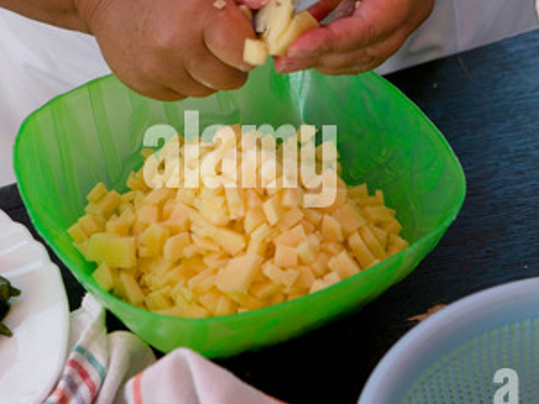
What's the camera depth reading for the green plastic bowl?
A: 25.2 inches
B: 37.9 inches
Answer: B
please estimate depth for the spot at pixel (496, 158)
A: 54.3 inches
B: 36.9 inches
C: 79.9 inches
D: 117.5 inches
Answer: B
How far does the spot at pixel (371, 115) lie from the point of view of this shot?
A: 85.4 inches
B: 36.6 inches
C: 56.0 inches
D: 24.0 inches
Answer: B
how far away is the spot at pixel (54, 190) from the green plastic bowl at (273, 101)
A: 3.1 inches
B: 6.0 inches
C: 1.6 inches
D: 11.7 inches
Answer: B
